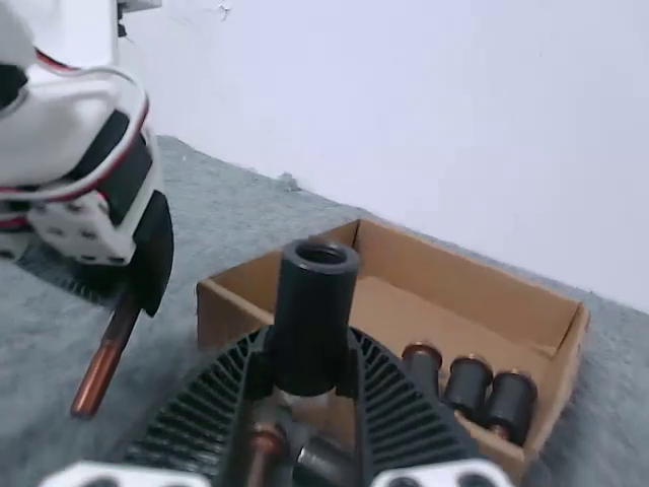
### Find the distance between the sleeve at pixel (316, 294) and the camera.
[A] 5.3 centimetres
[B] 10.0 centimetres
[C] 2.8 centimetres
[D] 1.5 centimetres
[B]

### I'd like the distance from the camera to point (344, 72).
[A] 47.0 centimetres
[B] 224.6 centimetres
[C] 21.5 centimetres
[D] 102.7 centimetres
[A]

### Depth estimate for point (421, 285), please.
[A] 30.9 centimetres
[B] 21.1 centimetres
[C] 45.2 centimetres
[A]

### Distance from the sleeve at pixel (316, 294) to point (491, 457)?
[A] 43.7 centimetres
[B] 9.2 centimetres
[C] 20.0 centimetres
[B]

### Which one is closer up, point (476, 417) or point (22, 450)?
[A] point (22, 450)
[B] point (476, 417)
[A]

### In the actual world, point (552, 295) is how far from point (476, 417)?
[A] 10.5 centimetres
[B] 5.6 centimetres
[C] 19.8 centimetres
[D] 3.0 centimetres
[A]

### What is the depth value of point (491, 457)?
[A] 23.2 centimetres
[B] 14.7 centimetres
[B]

